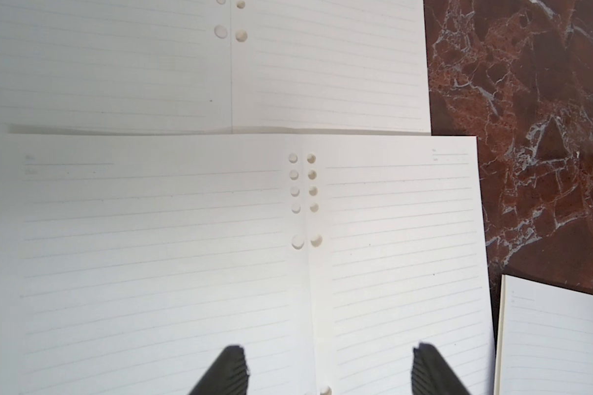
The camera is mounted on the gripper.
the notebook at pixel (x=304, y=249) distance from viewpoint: 8.2 in
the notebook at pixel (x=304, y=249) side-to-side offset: left: 0.6 in
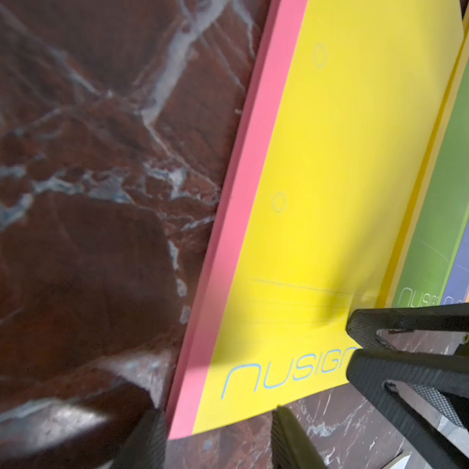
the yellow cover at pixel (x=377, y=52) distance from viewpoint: 4.8 in
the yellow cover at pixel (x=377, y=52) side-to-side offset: right: 2.6 in
